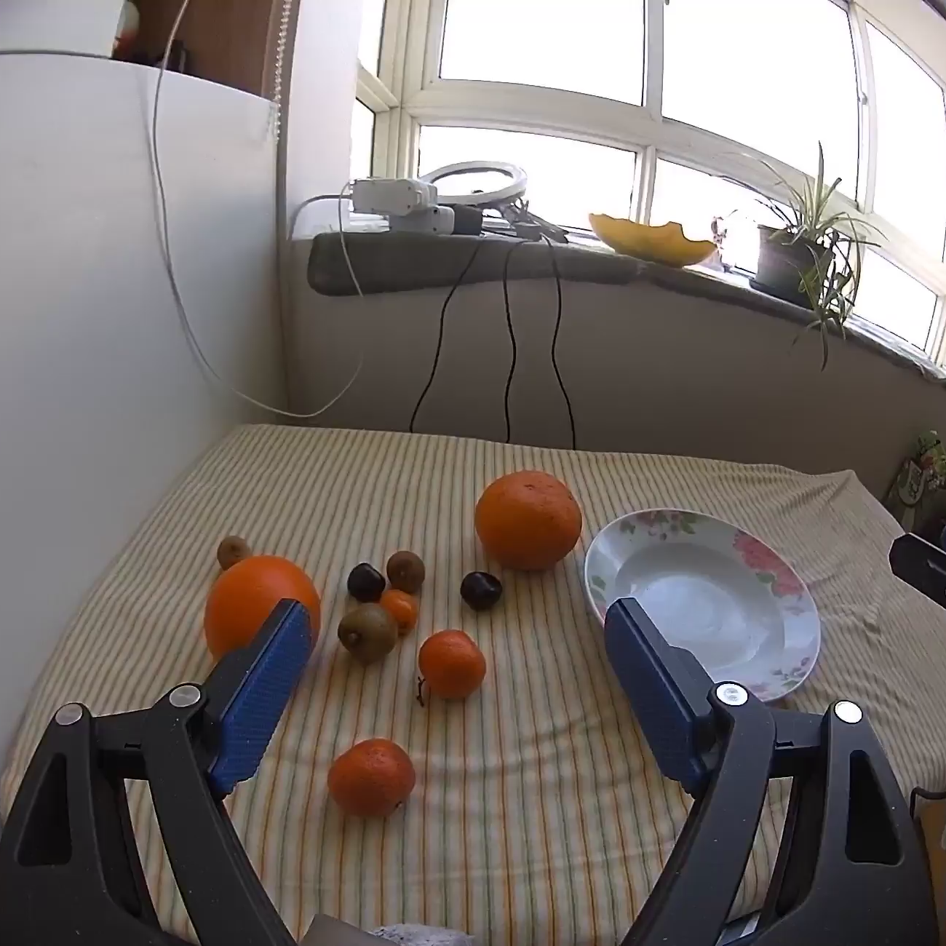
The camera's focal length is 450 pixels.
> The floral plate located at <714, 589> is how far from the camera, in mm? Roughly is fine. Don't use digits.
Two hundred eighty-four millimetres.
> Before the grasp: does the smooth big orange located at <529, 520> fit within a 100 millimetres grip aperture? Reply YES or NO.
YES.
